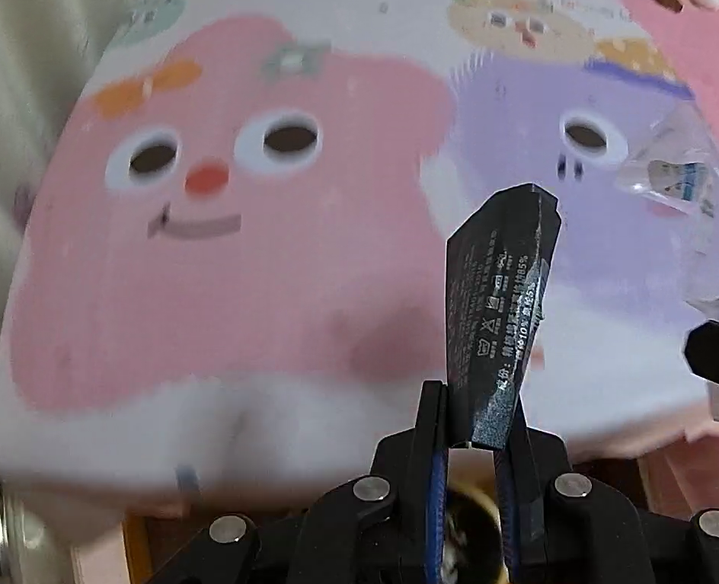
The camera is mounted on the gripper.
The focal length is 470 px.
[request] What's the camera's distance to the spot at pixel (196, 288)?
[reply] About 28.5 centimetres.
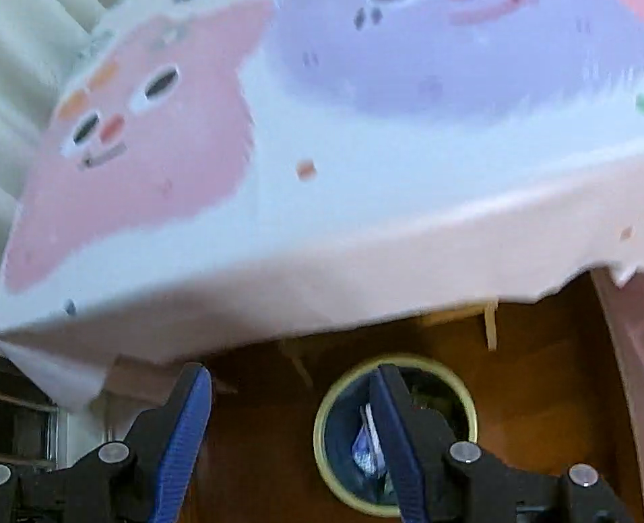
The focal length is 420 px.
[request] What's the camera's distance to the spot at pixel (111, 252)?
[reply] About 32.0 centimetres.
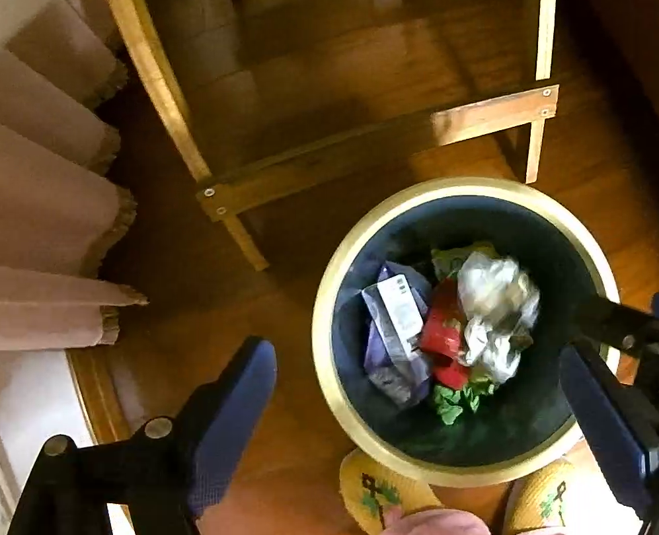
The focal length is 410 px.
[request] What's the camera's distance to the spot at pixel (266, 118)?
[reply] About 60.2 centimetres.
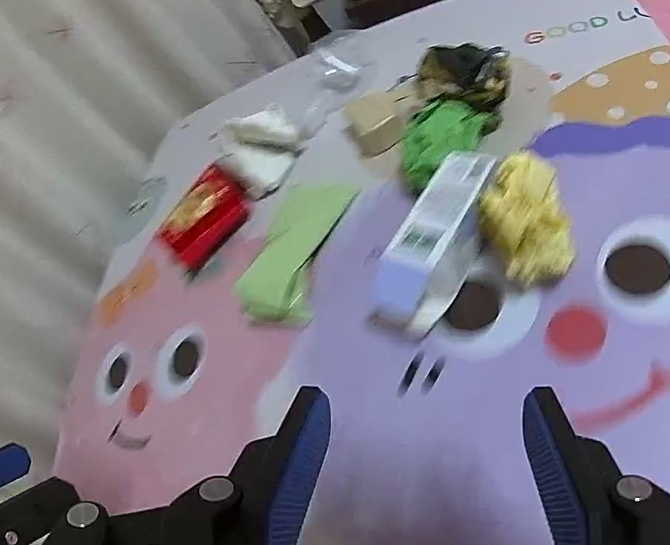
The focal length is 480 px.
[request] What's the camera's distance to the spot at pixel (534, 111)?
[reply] About 33.5 centimetres.
